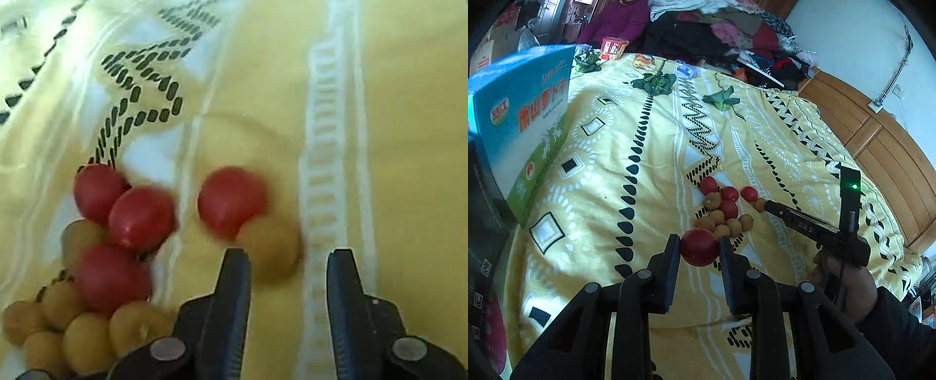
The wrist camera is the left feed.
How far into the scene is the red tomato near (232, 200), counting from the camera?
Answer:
about 16.2 cm
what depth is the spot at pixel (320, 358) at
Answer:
about 12.7 cm
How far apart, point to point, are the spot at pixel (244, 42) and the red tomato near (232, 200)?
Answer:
about 11.7 cm
